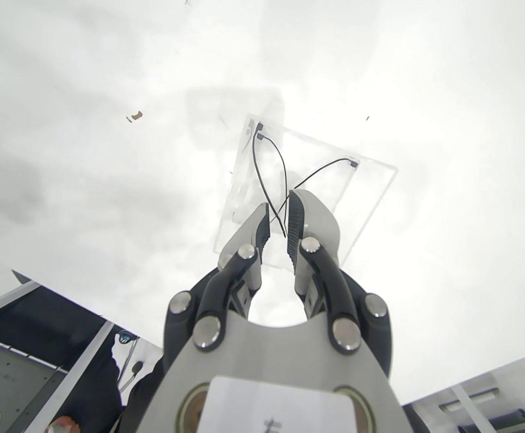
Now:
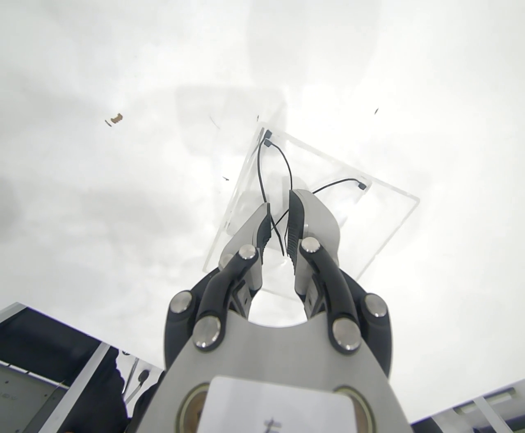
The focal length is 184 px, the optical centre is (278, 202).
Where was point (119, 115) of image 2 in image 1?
[139, 112]
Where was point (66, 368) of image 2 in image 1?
[65, 353]
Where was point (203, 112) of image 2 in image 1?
[213, 113]
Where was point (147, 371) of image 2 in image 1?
[140, 363]
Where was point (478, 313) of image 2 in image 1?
[455, 301]
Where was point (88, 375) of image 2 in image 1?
[88, 360]
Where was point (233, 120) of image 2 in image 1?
[239, 121]
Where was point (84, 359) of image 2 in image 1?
[82, 345]
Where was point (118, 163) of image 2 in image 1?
[135, 156]
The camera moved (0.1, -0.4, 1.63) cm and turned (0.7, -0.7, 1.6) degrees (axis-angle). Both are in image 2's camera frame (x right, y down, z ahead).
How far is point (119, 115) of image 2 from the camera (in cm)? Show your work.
In image 1: (139, 112)
Lens distortion: small
With the camera's turn undone = (139, 112) rotated by (-0.7, 0.7, -1.6) degrees = (141, 119)
Shift in x = 141 - 119 = 22 px
Pixels from centre = 141 - 278 = -137 px
Depth = (focal length * move right - pixels from centre * move ahead) / shift = (184 * 0.1 - (-137) * 1.63) / 22 = (18.4 - (-223.31)) / 22 = 241.71 / 22 = 11.0 cm
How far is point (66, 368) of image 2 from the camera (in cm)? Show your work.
In image 1: (65, 353)
Lens distortion: too large to triangulate
Estimated depth ≈ 44.1 cm
